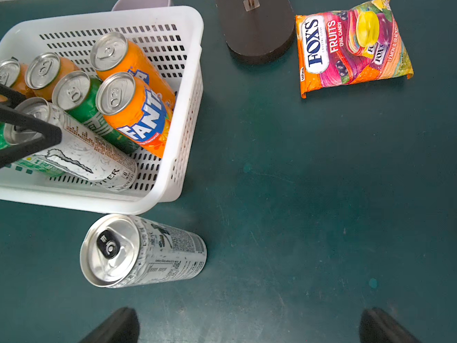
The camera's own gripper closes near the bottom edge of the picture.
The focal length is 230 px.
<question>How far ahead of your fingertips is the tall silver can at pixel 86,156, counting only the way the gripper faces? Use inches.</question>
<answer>8.3 inches more.</answer>
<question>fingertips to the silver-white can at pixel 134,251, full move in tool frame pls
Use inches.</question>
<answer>In the end effector's own frame, reaching the silver-white can at pixel 134,251 takes a move of 3.5 inches to the left, 1.5 inches down and 3.3 inches forward.</answer>
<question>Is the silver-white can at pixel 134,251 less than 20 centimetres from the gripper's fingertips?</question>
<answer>yes</answer>
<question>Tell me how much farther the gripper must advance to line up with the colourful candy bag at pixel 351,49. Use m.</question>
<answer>That'd be 0.325 metres.</answer>
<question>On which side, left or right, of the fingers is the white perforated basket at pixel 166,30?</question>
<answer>Hmm, left.</answer>
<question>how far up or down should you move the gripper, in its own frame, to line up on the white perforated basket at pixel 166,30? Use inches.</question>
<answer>The up/down offset of the white perforated basket at pixel 166,30 from the tool axis, in the tool frame, is 5.1 inches up.</answer>
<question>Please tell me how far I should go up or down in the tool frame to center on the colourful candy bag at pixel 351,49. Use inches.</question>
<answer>The up/down offset of the colourful candy bag at pixel 351,49 from the tool axis, in the gripper frame, is 4.2 inches up.</answer>
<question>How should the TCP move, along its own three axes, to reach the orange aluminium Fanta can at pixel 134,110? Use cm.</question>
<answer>Shift 13.1 centimetres to the left, 4.4 centimetres up and 22.0 centimetres forward.</answer>
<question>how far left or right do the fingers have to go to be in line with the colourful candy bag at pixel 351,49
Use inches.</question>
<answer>Something like 6.0 inches to the right.</answer>
